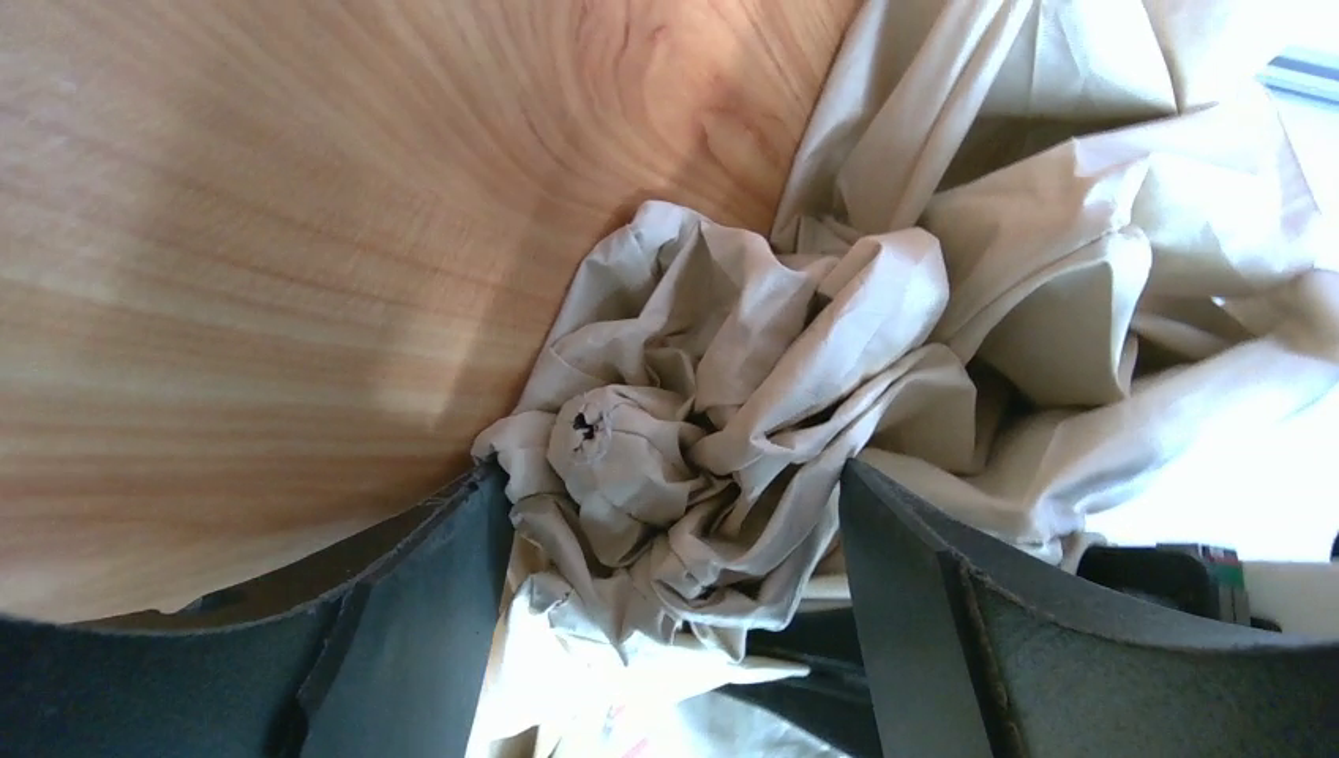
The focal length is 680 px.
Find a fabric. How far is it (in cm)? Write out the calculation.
Position in the image: (1030, 303)
Edge pixels: (501, 460), (1292, 154)
Size in the image = √((1292 − 501)² + (460 − 154)²) = 848 px
Physical size ≈ 18.7 cm
Depth = focal length × physical size ÷ size in the image = 680 × 18.7 ÷ 848 = 15.0 cm
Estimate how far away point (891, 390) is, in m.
0.143
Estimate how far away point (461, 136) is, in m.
0.102
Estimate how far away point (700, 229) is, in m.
0.145
